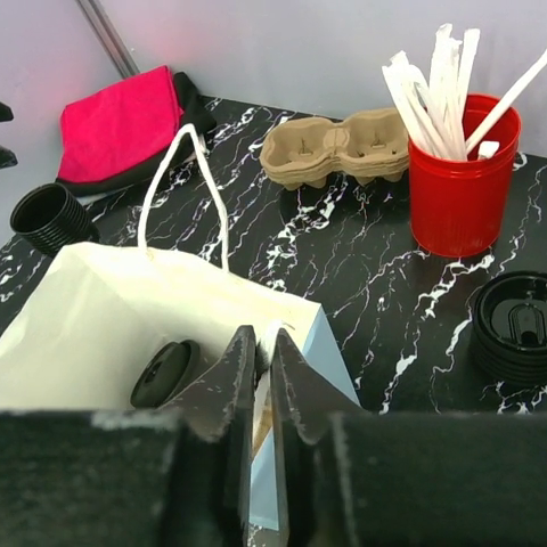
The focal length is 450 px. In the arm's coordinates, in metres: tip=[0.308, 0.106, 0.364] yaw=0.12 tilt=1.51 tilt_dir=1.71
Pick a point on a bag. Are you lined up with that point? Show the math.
Bag: pixel (107, 307)
Where the gripper would land, going straight down: (363, 511)
Error right in the picture ≈ -0.175 m
Error up in the picture ≈ 0.132 m
Picture right, in the arm's axes = (cos(yaw), sin(yaw)) = (cos(0.12), sin(0.12)) = (0.993, 0.120)
Picture up, in the arm's axes = (-sin(yaw), cos(yaw)) = (-0.120, 0.993)
Move = error right × picture right + error up × picture up = -0.175 × (0.993, 0.120) + 0.132 × (-0.120, 0.993) = (-0.190, 0.110) m
Target = tip + move = (0.308, 0.106) + (-0.190, 0.110) = (0.118, 0.216) m
Length of the move = √((-0.190)² + 0.110²) = 0.220 m
Lined up (within 0.02 m)? 0.220 ≥ 0.02, so no
